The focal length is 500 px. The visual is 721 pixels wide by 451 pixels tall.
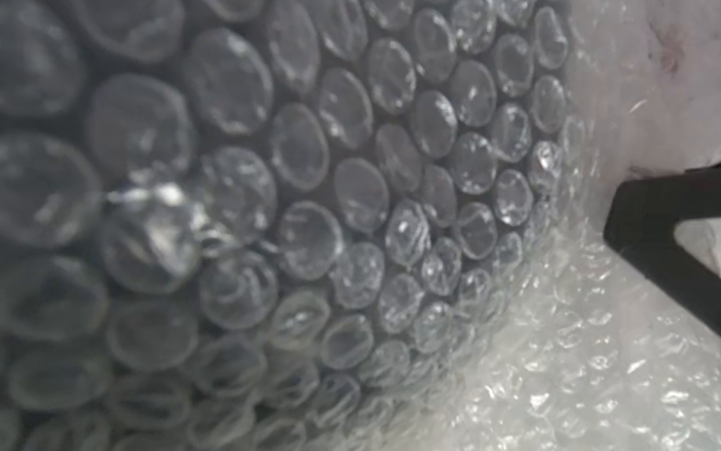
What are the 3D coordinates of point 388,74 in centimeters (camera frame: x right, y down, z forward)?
(0.5, -2.3, 8.9)

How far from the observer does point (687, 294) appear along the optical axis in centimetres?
11.1

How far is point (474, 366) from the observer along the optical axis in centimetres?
11.7

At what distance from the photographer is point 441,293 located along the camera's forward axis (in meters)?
0.103

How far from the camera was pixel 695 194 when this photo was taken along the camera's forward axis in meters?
0.113

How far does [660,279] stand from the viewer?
0.383ft

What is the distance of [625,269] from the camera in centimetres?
13.8

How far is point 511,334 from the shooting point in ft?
0.406

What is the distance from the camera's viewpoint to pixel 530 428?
127 millimetres

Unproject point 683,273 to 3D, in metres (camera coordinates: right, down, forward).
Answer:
(0.078, 0.011, 0.112)

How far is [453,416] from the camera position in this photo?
0.117m
